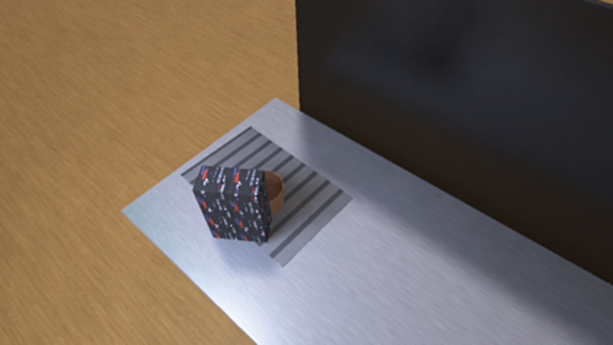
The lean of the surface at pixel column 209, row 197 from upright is 0°.
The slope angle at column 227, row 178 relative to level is 0°.
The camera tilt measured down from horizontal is 51°.
